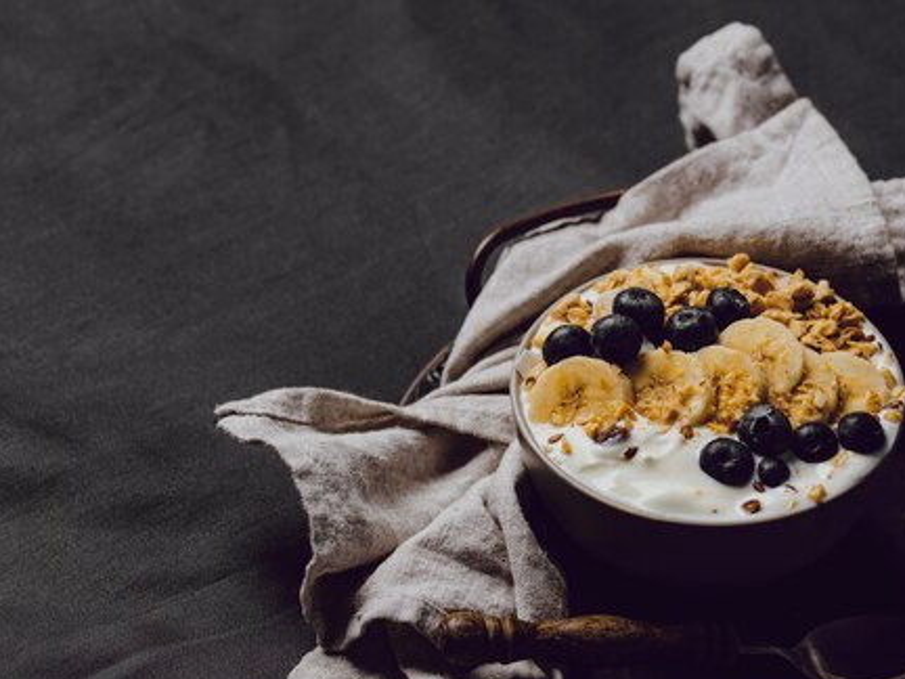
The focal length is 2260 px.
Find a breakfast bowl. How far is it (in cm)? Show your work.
Pixel: (707, 418)
Opposite edges: (514, 409), (899, 426)
Span in pixels = √((899 − 514)² + (426 − 409)²) = 385 px
Real span ≈ 12.2 cm
Distance from the camera = focal length × real span ÷ span in pixels = 2260 × 12.2 ÷ 385 = 71.6 cm
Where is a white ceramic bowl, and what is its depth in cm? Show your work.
Pixel: (690, 531)
Opposite edges: (531, 480), (849, 531)
Span in pixels = √((849 − 531)² + (531 − 480)²) = 322 px
Real span ≈ 10.0 cm
Distance from the camera = focal length × real span ÷ span in pixels = 2260 × 10.0 ÷ 322 = 70.2 cm
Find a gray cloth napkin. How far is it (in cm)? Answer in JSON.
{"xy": [461, 445], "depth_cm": 78.7}
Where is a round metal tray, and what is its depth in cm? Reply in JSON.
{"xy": [883, 568], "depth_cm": 73.3}
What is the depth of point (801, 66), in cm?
97.1
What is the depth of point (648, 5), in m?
1.00
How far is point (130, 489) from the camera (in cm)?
80.9
